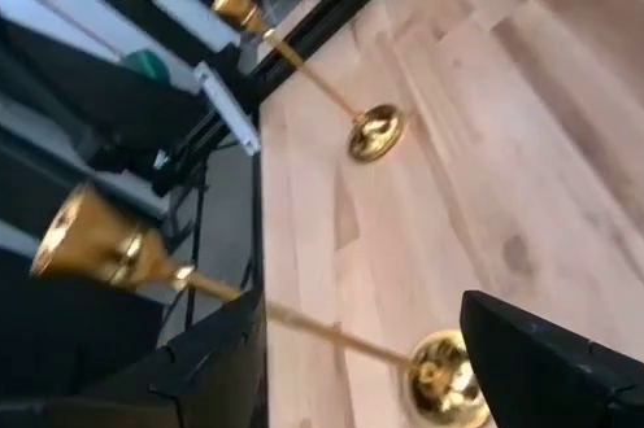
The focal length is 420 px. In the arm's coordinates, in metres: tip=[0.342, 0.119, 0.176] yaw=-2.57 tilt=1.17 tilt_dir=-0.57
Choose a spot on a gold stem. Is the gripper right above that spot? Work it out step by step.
Gold stem: at (281, 315)
Spot straight below the gripper: (601, 419)
Gap right in the picture ≈ -0.074 m
Gap up in the picture ≈ 0.031 m
Picture right, in the arm's axes = (cos(yaw), sin(yaw)) = (cos(-2.57), sin(-2.57)) = (-0.841, -0.541)
Picture up, in the arm's axes = (-sin(yaw), cos(yaw)) = (0.541, -0.841)
Move = gap right × picture right + gap up × picture up = -0.074 × (-0.841, -0.541) + 0.031 × (0.541, -0.841) = (0.079, 0.014) m
Goal = tip + move = (0.342, 0.119) + (0.079, 0.014) = (0.421, 0.133) m
Distance to move = √(0.079² + 0.014²) = 0.080 m
Lined up (within 0.02 m)? 0.080 ≥ 0.02, so no
